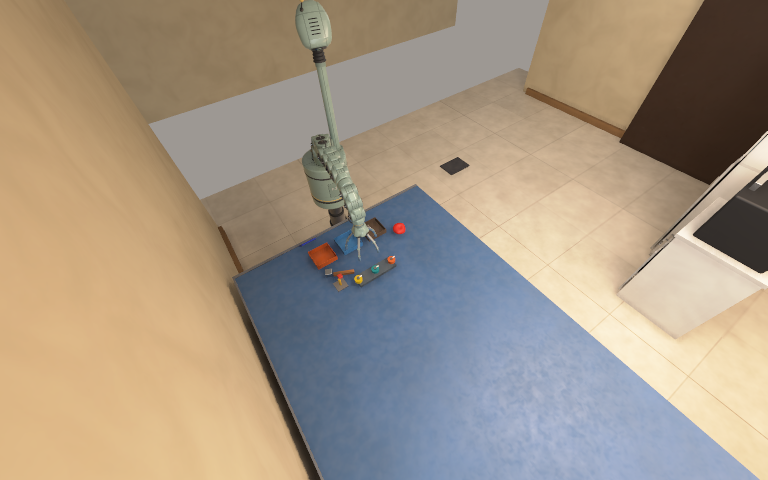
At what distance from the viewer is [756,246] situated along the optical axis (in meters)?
1.827

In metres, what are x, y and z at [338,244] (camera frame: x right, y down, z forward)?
(-0.297, 0.029, 2.079)

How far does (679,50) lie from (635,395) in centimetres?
362.3

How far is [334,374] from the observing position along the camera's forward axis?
1.595m

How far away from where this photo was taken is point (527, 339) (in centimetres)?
166.0

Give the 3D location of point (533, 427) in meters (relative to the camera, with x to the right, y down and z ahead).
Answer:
(0.663, 0.831, 1.410)

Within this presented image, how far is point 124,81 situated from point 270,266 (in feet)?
14.626

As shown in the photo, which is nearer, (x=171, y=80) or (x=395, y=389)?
(x=395, y=389)

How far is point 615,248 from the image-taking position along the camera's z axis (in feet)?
9.926

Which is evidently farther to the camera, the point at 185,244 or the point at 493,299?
the point at 493,299

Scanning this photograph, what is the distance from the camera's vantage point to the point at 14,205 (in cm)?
50.8

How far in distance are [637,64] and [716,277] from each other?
287.1 centimetres

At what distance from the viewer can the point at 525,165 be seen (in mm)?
3859

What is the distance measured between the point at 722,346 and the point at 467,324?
2.246 metres

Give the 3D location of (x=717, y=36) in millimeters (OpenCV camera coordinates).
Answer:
(3083, -1881, 2941)

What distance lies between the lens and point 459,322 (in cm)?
173.7

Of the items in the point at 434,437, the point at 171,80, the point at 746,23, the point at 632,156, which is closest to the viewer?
the point at 434,437

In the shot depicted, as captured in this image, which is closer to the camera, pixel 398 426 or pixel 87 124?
pixel 87 124

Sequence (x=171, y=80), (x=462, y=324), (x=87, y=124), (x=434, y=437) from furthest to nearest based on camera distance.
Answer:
1. (x=171, y=80)
2. (x=462, y=324)
3. (x=434, y=437)
4. (x=87, y=124)

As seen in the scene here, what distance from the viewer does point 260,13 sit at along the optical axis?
4.838m

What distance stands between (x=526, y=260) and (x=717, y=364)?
1.474m

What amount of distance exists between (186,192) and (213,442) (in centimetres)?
227.3

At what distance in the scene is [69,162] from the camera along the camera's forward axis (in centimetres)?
78.2
